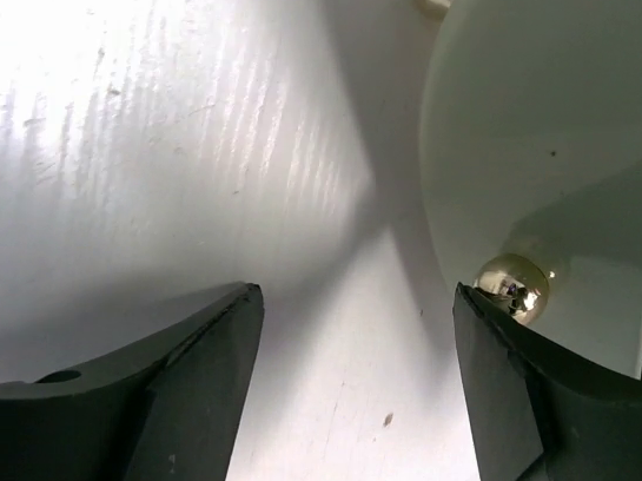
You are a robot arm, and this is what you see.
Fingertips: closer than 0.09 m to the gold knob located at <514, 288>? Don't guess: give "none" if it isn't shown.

yes

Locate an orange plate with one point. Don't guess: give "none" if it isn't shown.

none

